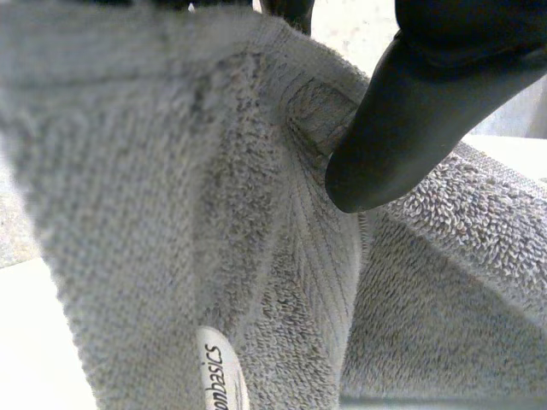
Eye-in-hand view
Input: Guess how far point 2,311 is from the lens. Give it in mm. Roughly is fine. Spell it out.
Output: three hundred ninety-eight millimetres
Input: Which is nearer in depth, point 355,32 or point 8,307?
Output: point 8,307
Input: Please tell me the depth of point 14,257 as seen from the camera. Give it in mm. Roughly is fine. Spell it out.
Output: five hundred thirteen millimetres
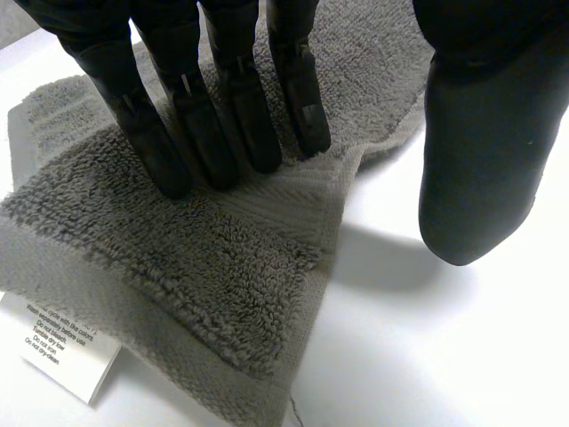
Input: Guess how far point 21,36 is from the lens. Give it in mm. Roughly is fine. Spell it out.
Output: five hundred sixty-two millimetres
